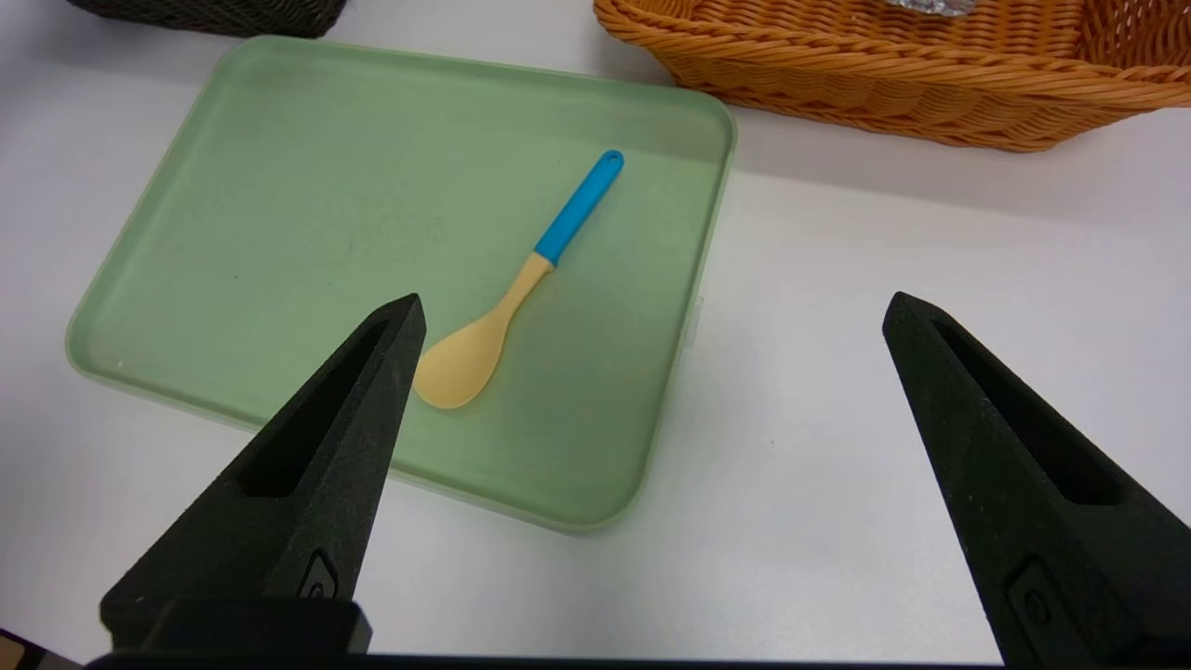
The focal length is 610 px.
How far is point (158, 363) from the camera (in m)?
0.376
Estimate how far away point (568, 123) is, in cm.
38.9
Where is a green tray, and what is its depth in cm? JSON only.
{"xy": [369, 173], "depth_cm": 40.0}
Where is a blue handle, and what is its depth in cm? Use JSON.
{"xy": [568, 221], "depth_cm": 34.6}
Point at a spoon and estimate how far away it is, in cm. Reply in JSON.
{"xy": [457, 366], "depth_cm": 33.7}
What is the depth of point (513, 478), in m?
0.319
